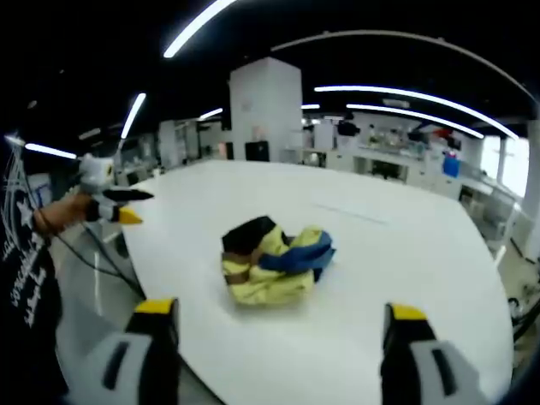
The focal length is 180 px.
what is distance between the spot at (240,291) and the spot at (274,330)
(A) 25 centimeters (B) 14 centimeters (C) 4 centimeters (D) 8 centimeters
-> D
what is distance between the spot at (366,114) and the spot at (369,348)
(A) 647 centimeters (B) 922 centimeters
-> A
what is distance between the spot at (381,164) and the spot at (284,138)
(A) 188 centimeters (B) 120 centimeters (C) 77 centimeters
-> A
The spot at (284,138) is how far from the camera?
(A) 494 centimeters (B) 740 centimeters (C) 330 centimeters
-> C
